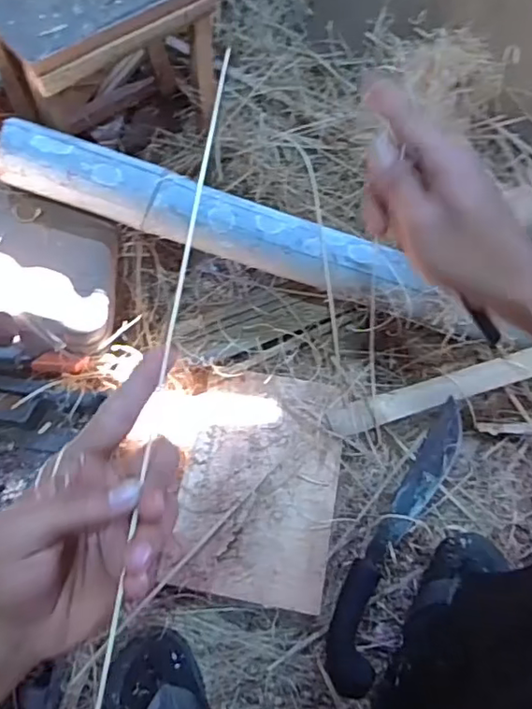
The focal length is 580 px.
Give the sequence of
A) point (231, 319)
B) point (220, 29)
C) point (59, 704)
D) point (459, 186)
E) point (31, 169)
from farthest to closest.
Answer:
1. point (220, 29)
2. point (231, 319)
3. point (31, 169)
4. point (59, 704)
5. point (459, 186)

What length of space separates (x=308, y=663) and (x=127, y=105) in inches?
33.69

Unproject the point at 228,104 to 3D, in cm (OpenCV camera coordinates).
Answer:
(-5.7, -37.9, 87.4)

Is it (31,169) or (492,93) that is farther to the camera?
(492,93)

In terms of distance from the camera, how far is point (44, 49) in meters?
0.640

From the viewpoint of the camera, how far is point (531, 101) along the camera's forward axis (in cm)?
89.0

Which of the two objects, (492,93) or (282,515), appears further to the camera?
(492,93)

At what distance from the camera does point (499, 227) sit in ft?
1.058

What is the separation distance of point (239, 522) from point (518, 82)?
0.766 meters

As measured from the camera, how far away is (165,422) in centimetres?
79.2

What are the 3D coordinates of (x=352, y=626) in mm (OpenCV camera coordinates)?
(101, 316, 670)

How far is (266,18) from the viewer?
91.0 cm

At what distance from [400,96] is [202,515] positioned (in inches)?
23.42

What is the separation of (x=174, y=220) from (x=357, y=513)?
433 millimetres

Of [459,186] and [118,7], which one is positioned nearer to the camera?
[459,186]

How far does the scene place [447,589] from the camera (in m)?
0.640

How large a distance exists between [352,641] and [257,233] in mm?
501

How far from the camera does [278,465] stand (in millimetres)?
730

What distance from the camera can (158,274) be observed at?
814mm

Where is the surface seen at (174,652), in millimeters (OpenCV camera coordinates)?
(-103, 334, 644)

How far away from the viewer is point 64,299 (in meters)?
0.692

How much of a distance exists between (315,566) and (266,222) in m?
0.424

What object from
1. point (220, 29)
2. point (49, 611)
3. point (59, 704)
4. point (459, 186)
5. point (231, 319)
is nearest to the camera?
point (49, 611)
